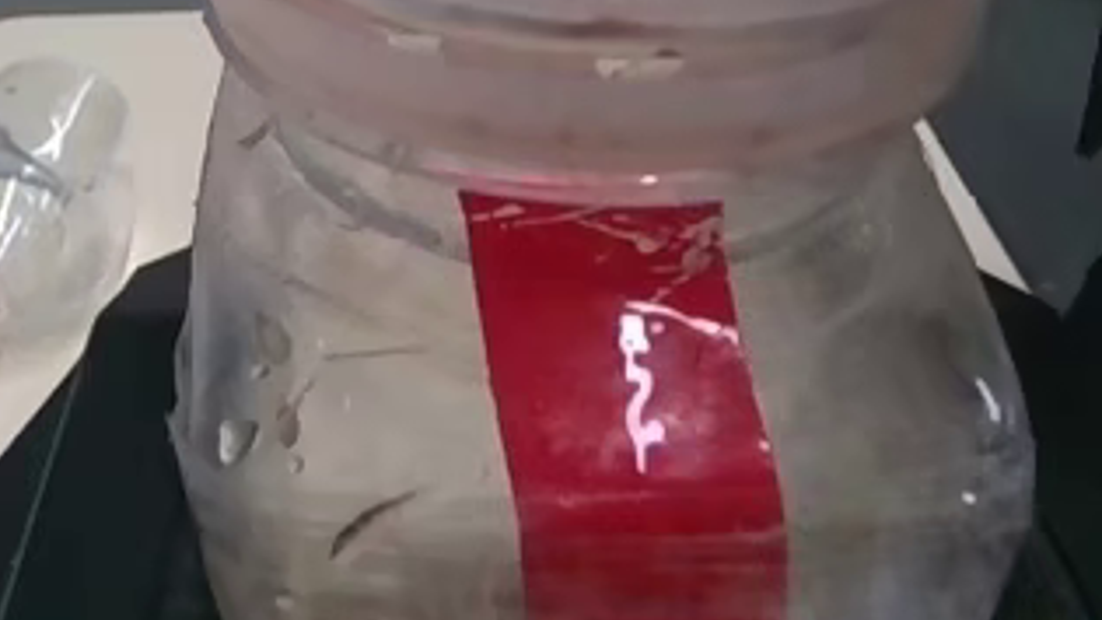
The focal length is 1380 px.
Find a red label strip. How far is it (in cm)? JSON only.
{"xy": [652, 527], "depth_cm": 5.8}
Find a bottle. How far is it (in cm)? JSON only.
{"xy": [606, 453], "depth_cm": 5.9}
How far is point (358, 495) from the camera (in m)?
0.060
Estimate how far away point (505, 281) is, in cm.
6.1
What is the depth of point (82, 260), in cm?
42.2
